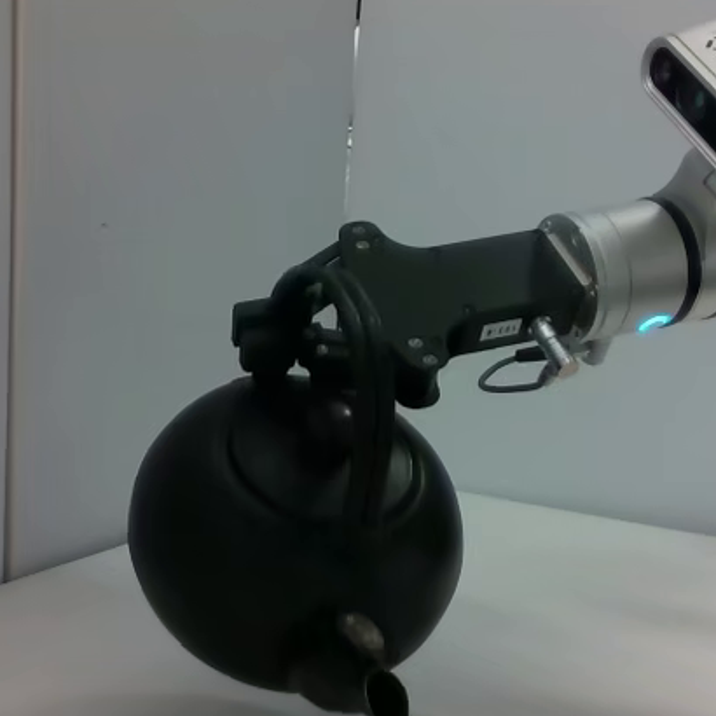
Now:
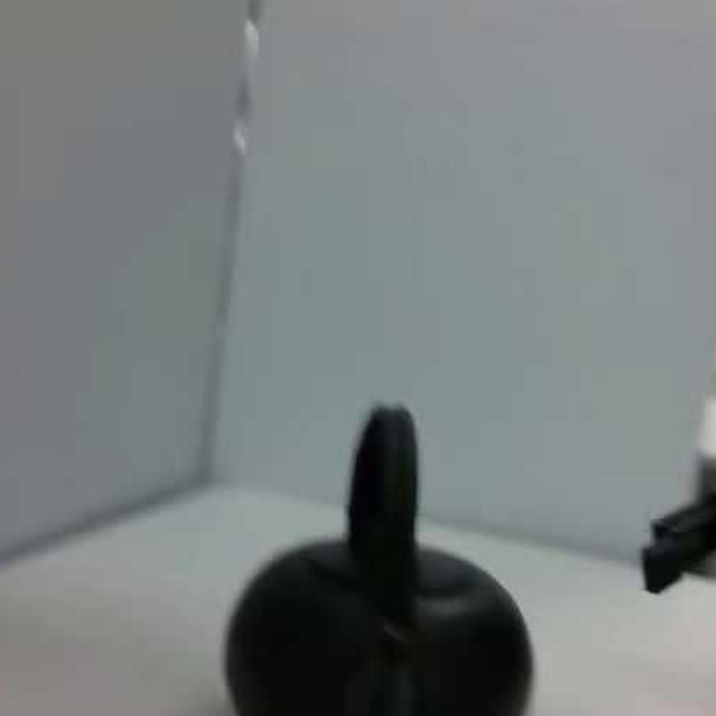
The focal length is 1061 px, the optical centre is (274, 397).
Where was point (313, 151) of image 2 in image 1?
[424, 144]
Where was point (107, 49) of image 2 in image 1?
[215, 55]
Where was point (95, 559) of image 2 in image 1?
hidden
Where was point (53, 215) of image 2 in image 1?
[167, 213]
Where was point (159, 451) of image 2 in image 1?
hidden
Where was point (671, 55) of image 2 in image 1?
out of view
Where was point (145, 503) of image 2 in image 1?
hidden
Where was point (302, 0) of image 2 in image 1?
out of view
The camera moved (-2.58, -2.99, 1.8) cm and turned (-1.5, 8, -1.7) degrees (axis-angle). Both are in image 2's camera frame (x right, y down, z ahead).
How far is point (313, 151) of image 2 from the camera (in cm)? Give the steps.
In image 1: (424, 144)
Lens distortion: small
Without the rotation = (424, 144) rotated by (1.5, -8, 1.7) degrees = (283, 120)
Disparity in y = 120 - 151 = -31 px
Pixels from centre = 120 - 397 = -277 px
Depth = (focal length × move down - pixels from centre × move ahead) / disparity = (1061 × (-2.99) - (-277) × 1.8) / (-31) = (-3172.39 - (-498.6)) / (-31) = -2673.79 / (-31) = 86.3 cm
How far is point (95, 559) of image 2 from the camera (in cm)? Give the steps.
In image 1: hidden, so can't triangulate
Depth ≈ 69.7 cm
